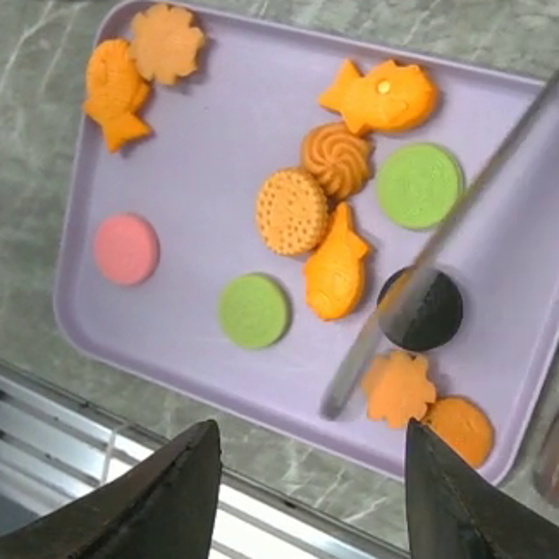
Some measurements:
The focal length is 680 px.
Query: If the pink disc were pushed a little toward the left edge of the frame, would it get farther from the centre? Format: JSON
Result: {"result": "yes"}
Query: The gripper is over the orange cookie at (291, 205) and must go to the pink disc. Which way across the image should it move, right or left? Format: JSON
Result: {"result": "left"}
